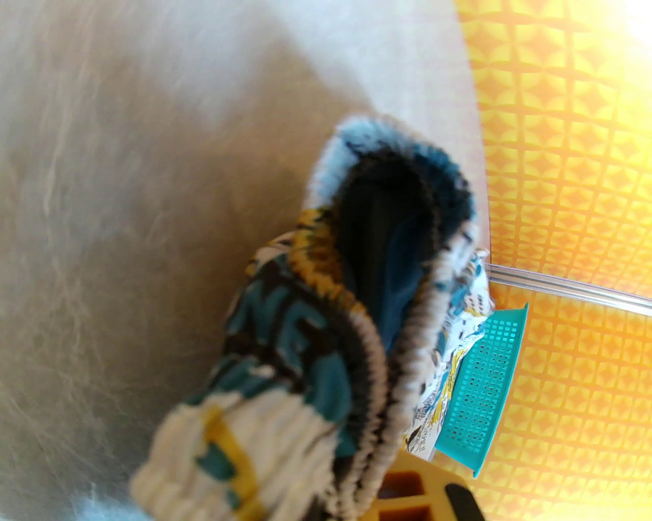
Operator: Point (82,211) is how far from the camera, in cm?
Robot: 5.4 cm
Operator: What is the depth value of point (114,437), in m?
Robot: 0.065 m
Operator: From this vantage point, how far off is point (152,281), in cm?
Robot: 7.3 cm
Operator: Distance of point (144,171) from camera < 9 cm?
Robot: Yes
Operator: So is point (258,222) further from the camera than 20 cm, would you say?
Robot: No
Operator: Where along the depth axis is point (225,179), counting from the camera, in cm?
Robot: 8.6 cm
